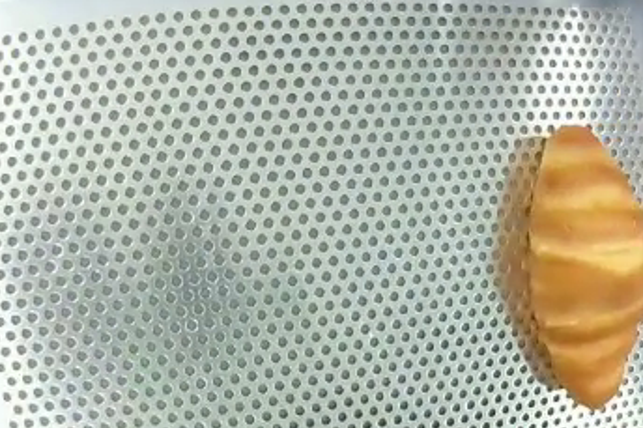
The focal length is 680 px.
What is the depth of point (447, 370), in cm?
34.4
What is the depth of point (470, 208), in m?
0.33
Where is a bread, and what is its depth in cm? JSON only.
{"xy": [593, 256], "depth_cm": 30.7}
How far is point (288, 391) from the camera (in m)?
0.32
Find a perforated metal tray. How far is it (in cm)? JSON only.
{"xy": [219, 184], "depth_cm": 29.4}
